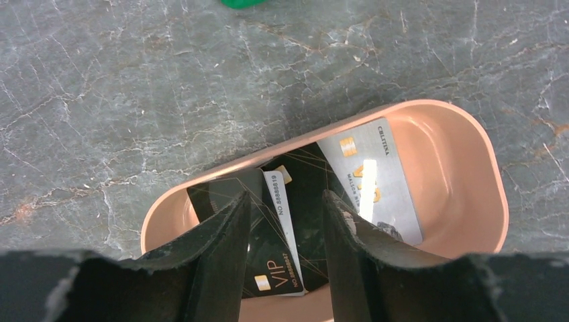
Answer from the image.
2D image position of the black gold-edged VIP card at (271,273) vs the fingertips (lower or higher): lower
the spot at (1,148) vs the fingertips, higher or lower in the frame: higher
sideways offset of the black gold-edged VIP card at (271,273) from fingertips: 1.0 centimetres to the left
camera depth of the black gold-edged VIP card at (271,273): 18.5 centimetres
